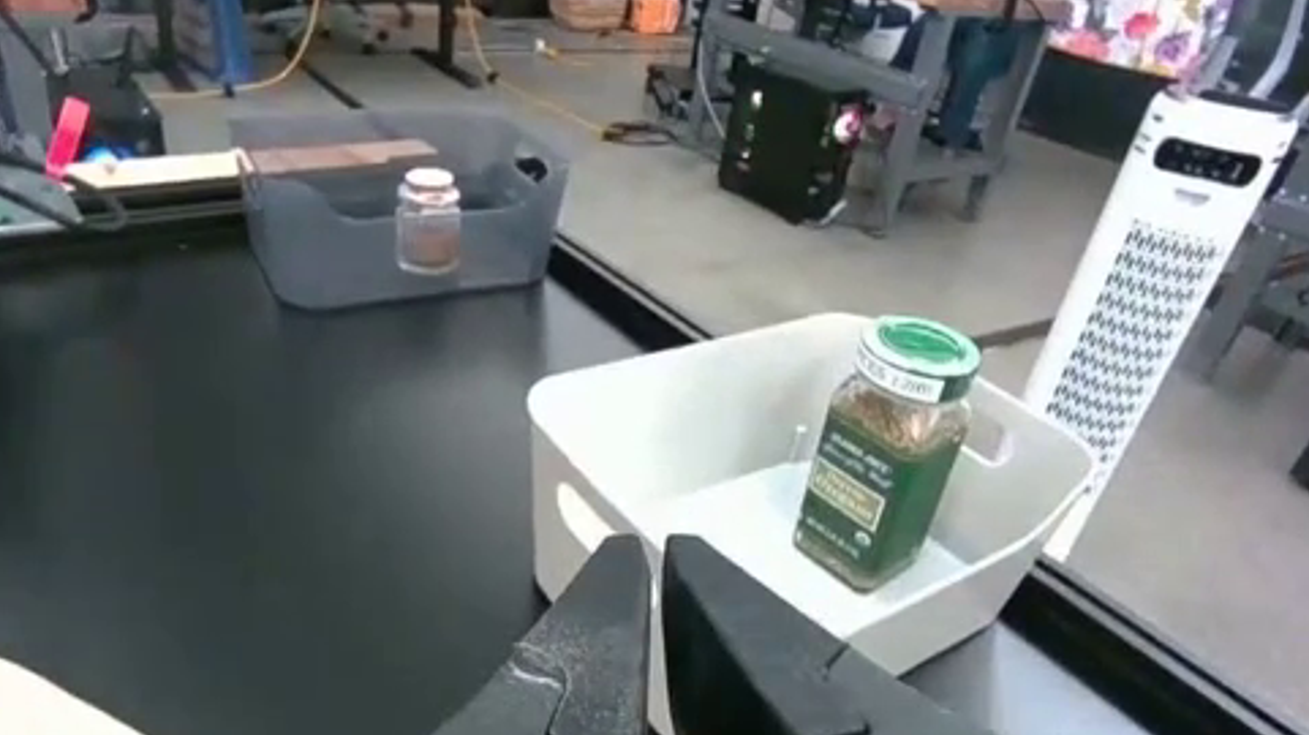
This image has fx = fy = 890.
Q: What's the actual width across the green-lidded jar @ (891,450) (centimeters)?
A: 5.4 cm.
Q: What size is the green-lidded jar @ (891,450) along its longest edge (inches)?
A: 4.4 in.
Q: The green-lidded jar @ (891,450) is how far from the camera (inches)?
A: 13.3 in.
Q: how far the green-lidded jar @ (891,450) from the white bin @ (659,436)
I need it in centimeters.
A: 9.8 cm.
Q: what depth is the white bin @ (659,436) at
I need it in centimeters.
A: 38.7 cm.
